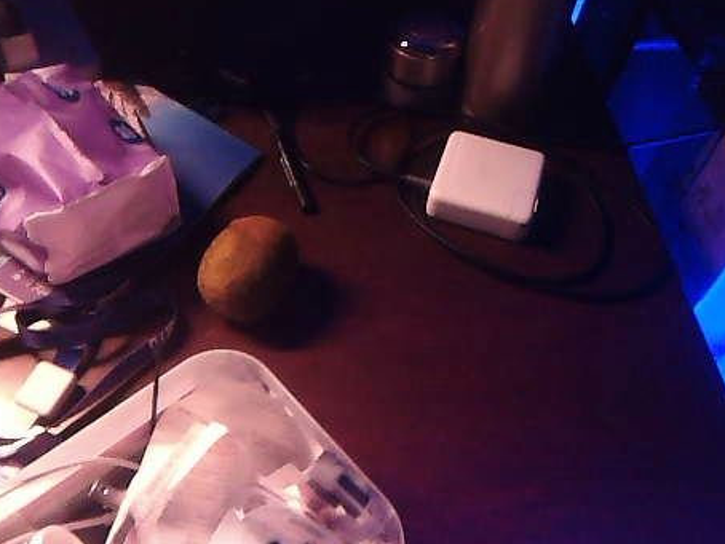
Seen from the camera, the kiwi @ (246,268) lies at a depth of 17.7 inches.
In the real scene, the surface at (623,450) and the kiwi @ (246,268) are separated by 10.2 inches, point to point.
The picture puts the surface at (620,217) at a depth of 22.6 inches.
